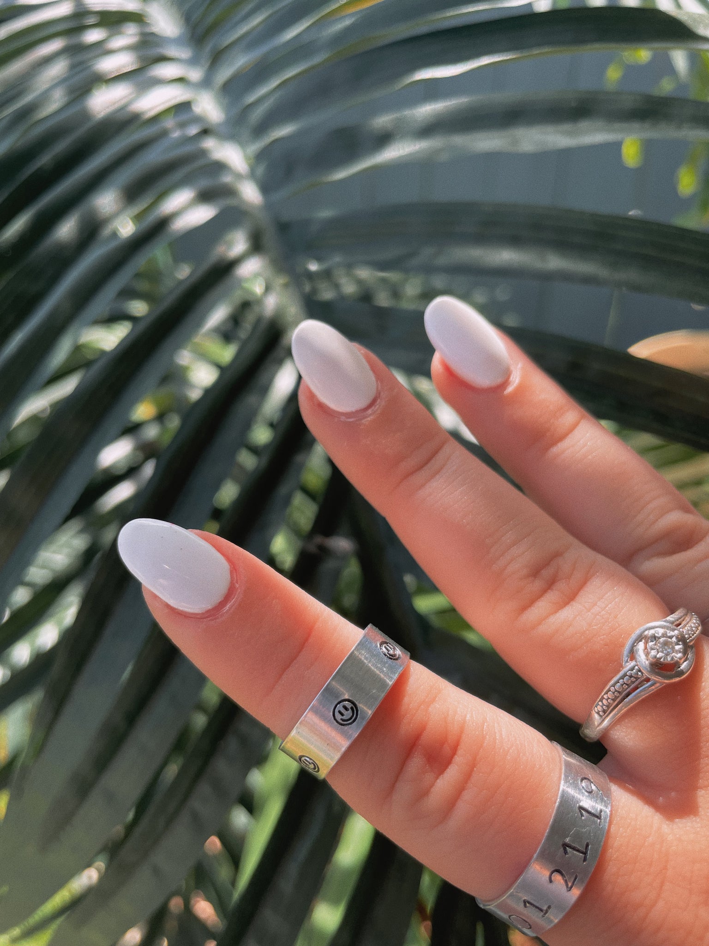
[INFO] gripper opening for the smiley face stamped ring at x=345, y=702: 6mm.
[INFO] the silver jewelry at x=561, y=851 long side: 19mm.
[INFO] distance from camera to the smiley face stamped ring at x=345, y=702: 89mm.
